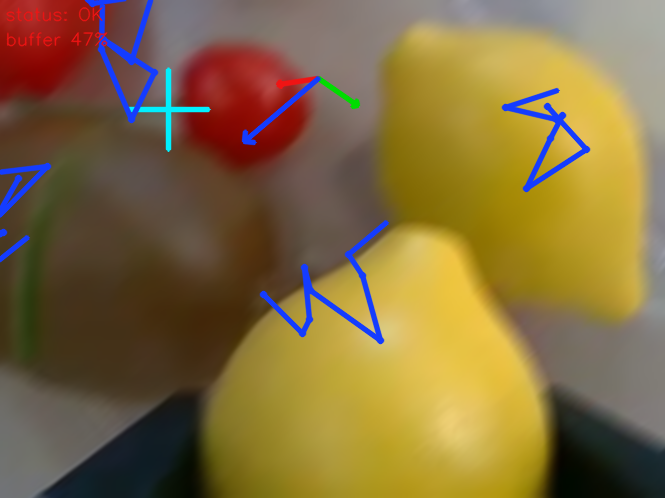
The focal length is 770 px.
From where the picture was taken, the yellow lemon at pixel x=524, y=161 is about 0.12 meters away.
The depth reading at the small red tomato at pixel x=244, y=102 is 0.14 meters.
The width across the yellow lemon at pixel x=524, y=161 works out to 0.04 meters.
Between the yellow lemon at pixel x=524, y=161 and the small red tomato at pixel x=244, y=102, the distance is 0.05 meters.
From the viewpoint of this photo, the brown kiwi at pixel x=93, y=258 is 0.13 meters away.
